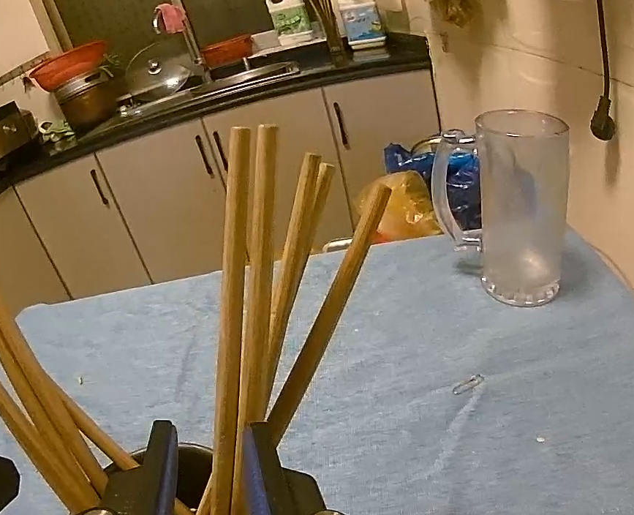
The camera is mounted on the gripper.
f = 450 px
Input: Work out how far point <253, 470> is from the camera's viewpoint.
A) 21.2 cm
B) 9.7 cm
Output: B) 9.7 cm
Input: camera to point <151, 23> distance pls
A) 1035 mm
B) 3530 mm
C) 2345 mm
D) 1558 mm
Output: D) 1558 mm
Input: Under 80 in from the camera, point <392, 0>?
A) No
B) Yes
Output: B) Yes
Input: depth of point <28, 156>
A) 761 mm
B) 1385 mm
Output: B) 1385 mm
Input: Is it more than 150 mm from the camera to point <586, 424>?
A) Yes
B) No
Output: A) Yes
